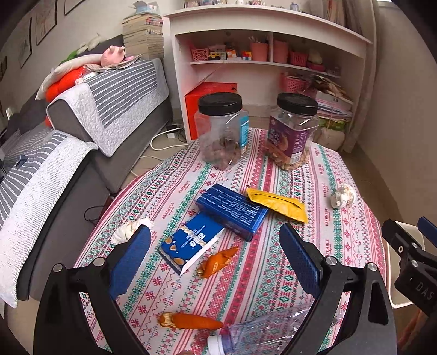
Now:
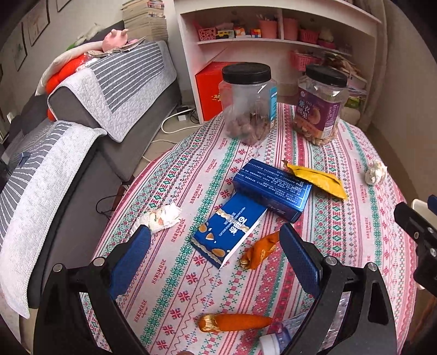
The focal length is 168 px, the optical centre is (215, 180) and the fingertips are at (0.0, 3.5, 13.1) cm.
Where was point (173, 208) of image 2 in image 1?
[146, 222]
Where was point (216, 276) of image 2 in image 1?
[177, 281]
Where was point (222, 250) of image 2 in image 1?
[182, 259]
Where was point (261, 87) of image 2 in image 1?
[231, 117]
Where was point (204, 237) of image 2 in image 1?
[168, 248]
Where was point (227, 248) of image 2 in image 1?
[186, 258]
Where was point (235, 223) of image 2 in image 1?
[194, 238]
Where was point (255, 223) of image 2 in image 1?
[213, 239]
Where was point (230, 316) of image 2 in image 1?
[185, 316]
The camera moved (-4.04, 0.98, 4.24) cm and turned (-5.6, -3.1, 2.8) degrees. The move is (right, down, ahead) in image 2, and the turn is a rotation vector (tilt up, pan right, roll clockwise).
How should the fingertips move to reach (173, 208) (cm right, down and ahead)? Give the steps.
Match in image 1: (146, 222)
Lens distortion: too large to triangulate
Depth by eye ≈ 24.8 cm
Right of the camera ≈ -6.4 cm
Down from the camera ≈ 4.3 cm
Offset = (right, down, depth) - fingertips = (-6.4, 4.3, 24.8) - (0.0, 3.5, 13.1) = (-6.4, 0.8, 11.7) cm
Between the fingers? no
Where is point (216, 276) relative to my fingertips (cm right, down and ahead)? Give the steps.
Match in image 1: (177, 281)
Lens distortion: too large to triangulate
Depth by eye ≈ 19.6 cm
Right of the camera ≈ 0.3 cm
Down from the camera ≈ 12.6 cm
Offset = (right, down, depth) - fingertips = (0.3, 12.6, 19.6) - (0.0, 3.5, 13.1) = (0.3, 9.1, 6.5) cm
Between the fingers? no
